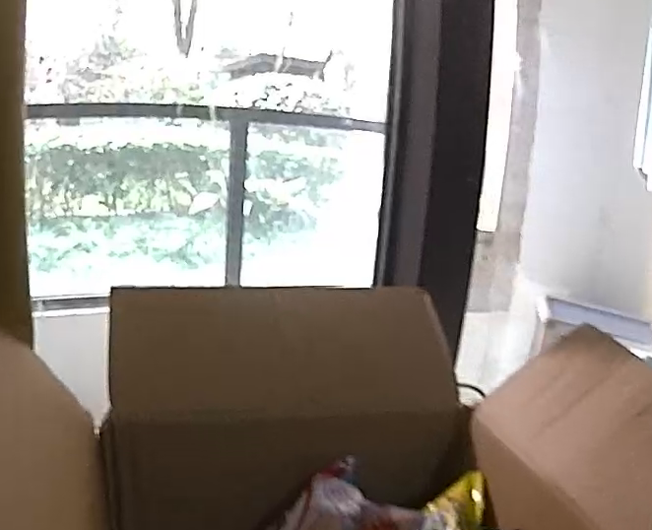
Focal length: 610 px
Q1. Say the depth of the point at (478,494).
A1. about 39.1cm

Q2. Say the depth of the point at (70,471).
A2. about 27.5cm

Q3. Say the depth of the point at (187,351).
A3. about 41.4cm

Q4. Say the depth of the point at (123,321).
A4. about 41.6cm

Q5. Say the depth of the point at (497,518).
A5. about 38.2cm

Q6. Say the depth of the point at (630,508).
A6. about 29.4cm

